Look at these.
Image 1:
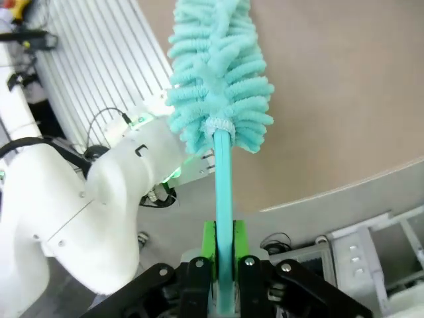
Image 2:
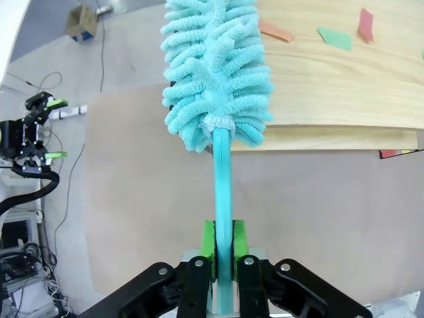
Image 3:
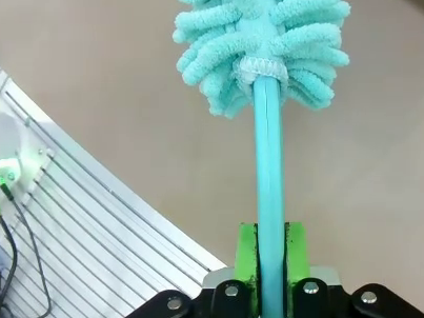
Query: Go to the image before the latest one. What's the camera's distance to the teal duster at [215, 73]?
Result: 13 centimeters.
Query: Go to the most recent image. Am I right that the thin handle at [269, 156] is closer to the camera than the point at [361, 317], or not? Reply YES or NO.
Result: NO.
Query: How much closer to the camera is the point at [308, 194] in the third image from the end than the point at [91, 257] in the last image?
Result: 26 centimeters.
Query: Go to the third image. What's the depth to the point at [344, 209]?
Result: 42 centimeters.
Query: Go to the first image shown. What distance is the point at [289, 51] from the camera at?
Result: 32 centimeters.
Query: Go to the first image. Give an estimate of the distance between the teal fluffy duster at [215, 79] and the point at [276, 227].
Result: 143 centimeters.
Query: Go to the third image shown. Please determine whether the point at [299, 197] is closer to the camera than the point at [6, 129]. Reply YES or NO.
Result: YES.
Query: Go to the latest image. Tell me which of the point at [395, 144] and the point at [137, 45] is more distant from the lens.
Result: The point at [137, 45].
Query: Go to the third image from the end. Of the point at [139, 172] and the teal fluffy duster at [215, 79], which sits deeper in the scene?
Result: The point at [139, 172].
